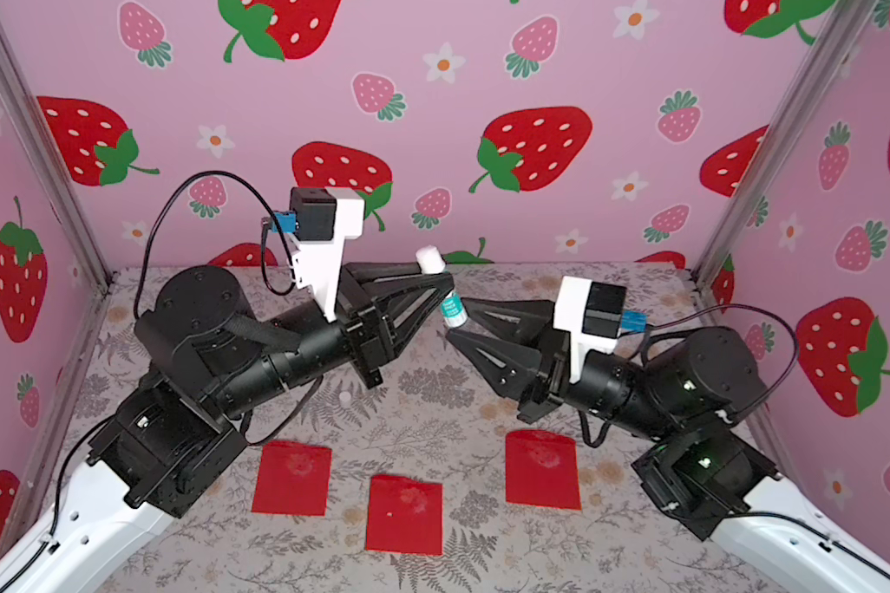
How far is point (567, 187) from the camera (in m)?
1.13
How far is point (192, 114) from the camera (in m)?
1.02
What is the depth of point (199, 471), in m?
0.44
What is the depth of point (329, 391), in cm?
106.9
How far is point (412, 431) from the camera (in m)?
1.02
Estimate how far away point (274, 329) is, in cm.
47.4
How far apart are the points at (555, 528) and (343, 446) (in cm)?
33.8
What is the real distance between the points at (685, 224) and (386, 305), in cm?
94.7
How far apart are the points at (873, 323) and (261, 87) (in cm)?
92.8
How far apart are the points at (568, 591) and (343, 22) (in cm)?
86.0
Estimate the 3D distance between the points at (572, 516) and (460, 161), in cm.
60.5
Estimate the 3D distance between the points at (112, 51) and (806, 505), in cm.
99.8
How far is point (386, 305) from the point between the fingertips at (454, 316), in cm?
9.4
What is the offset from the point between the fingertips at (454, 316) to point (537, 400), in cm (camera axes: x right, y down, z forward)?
6.9, 7.2, -0.6
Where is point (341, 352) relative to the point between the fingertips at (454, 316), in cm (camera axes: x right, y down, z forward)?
-9.5, 2.9, -6.5
